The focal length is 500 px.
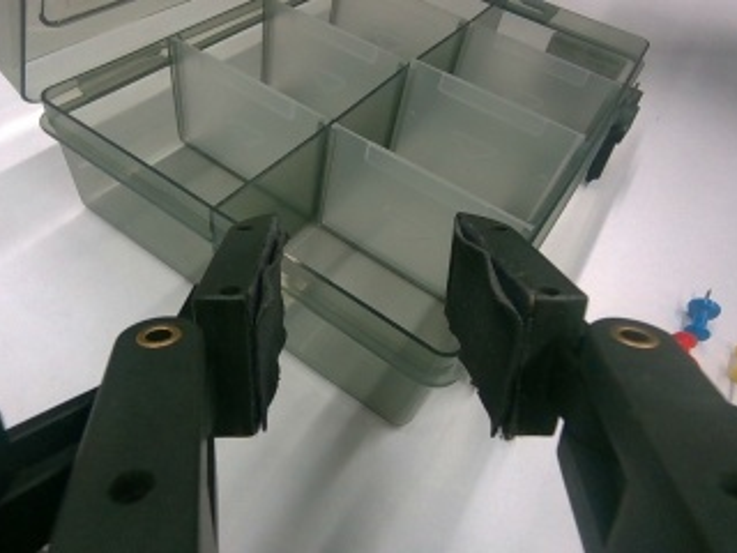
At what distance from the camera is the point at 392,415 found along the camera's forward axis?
0.130 meters

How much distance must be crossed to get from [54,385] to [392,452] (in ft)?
0.290

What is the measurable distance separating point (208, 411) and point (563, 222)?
170 mm

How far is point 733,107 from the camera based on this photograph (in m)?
0.289

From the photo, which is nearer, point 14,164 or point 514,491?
point 514,491

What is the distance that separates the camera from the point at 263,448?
122 mm

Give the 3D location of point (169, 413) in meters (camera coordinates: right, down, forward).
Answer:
(-0.023, 0.016, 0.055)

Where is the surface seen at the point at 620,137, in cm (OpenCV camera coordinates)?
(9.6, -5.3, 19.8)

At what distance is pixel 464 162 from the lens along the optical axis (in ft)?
0.606

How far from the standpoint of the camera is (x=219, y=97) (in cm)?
16.0

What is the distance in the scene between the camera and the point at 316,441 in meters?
0.126

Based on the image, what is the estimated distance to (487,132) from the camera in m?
0.173

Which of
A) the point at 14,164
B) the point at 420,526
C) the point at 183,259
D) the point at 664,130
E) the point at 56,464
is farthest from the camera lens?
the point at 664,130

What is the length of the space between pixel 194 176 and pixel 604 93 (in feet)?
0.508

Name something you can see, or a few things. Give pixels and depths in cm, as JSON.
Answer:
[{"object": "blue pin", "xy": [703, 312], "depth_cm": 17.1}]

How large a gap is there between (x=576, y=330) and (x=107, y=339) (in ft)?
0.387

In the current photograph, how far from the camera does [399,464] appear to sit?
4.98 inches

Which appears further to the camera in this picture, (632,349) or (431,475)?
(431,475)
